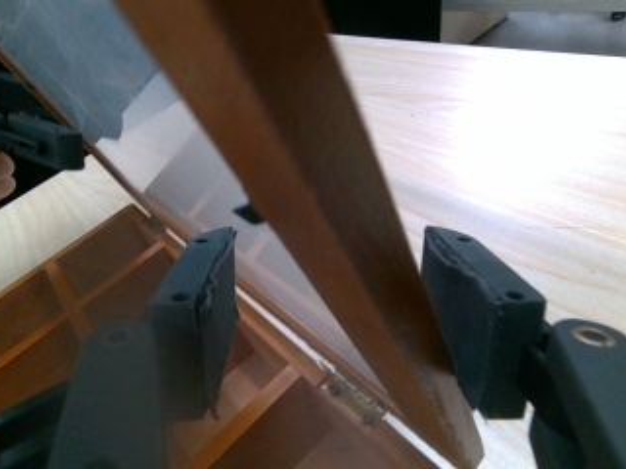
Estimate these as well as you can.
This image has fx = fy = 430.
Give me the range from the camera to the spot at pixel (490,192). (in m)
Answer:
It's 0.281 m away.
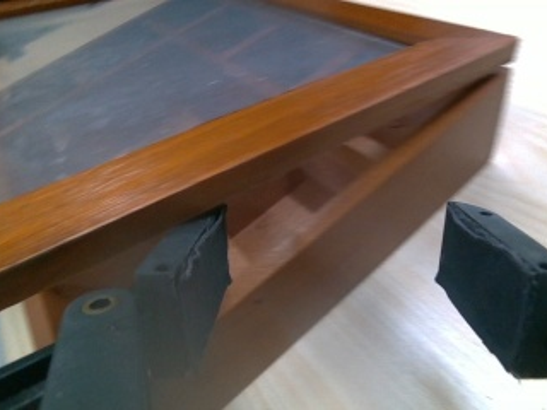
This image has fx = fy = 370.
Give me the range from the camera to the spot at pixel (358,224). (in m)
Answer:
It's 0.138 m away.
